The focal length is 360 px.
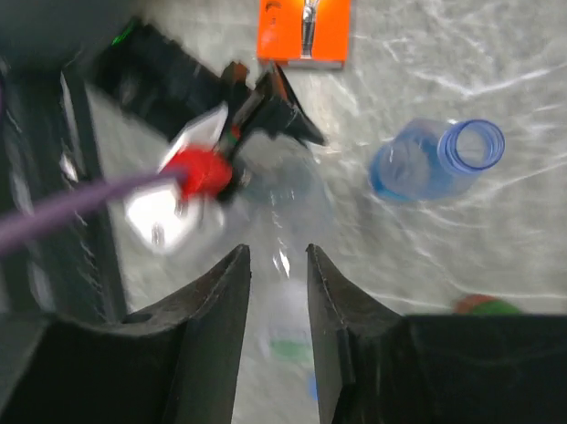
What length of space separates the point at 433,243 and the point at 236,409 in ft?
1.014

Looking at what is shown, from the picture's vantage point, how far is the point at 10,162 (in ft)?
1.421

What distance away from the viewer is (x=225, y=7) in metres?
0.411

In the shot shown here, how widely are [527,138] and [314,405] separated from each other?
39.9 centimetres

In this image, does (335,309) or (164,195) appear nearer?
(335,309)

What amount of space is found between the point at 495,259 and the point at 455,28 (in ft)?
0.879

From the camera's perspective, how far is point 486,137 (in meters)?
0.194

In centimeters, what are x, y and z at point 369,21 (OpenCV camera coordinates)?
(9.8, -21.7, 40.2)

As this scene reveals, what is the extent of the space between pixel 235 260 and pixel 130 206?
0.256 ft

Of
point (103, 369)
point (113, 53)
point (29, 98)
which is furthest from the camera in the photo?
point (29, 98)

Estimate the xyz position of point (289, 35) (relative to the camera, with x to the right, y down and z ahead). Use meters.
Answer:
(0.007, -0.192, 0.387)

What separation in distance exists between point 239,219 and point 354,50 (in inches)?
9.25

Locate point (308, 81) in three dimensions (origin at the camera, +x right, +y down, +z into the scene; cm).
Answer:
(2.8, -15.0, 41.0)

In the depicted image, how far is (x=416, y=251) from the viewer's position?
0.414m

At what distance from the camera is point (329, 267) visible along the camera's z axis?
114mm

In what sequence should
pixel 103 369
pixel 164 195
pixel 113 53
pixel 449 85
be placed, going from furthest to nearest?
pixel 449 85
pixel 113 53
pixel 164 195
pixel 103 369

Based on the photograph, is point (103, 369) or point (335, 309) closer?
point (103, 369)

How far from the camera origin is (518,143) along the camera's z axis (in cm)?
40.0

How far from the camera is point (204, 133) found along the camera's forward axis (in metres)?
0.173

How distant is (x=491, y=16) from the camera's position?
0.394m

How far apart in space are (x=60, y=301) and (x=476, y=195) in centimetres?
51.1

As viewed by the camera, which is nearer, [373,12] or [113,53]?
[113,53]

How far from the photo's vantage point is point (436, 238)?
41.2 cm
